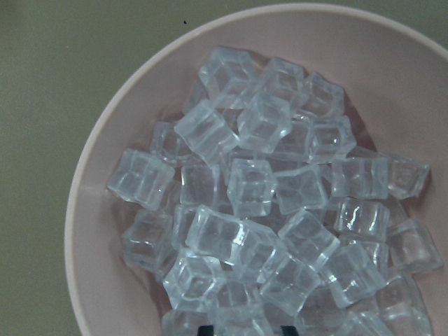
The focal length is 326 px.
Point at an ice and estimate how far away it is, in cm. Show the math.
Position in the image: (259, 210)
Edge pixels: (250, 216), (253, 159)
Span in the image = √((253 - 250)² + (216 - 159)²) = 57 px
Actual span ≈ 3.0 cm
Distance = focal length × actual span / span in the image = 326 × 3.0 / 57 = 17.2 cm
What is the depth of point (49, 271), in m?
0.234
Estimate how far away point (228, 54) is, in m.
0.158
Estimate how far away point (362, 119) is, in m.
0.194
